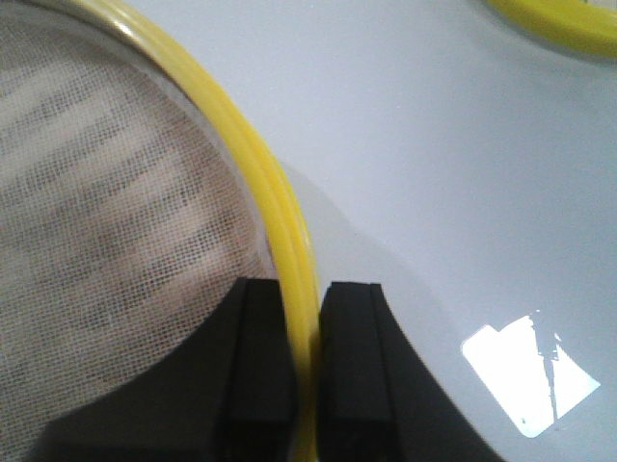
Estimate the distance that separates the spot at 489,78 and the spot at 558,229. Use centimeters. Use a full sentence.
Between the spot at 489,78 and the spot at 558,229, the distance is 8.8 cm.
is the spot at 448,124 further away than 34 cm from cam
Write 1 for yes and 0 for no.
0
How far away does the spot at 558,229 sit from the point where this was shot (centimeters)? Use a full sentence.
The camera sees the spot at 558,229 at a depth of 24.2 cm.
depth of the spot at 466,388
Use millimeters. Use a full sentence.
The range from the camera to the spot at 466,388 is 227 mm.
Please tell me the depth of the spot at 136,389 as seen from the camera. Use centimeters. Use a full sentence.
The spot at 136,389 appears at a camera distance of 7.2 cm.
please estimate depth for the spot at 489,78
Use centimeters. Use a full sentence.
The distance between the lens and the spot at 489,78 is 25.9 cm.
